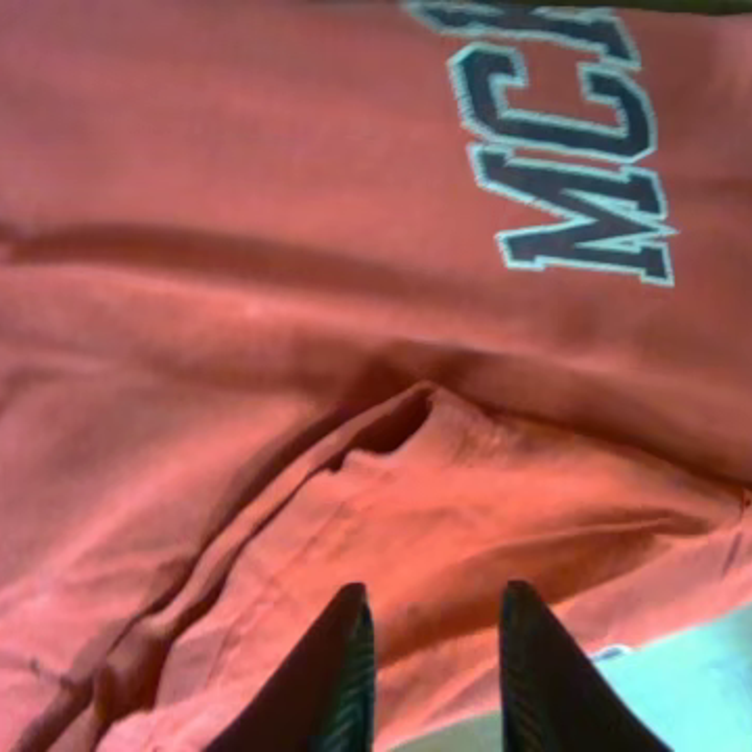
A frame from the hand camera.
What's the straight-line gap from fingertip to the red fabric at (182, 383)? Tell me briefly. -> The gap from the gripper tips to the red fabric at (182, 383) is around 80 mm.
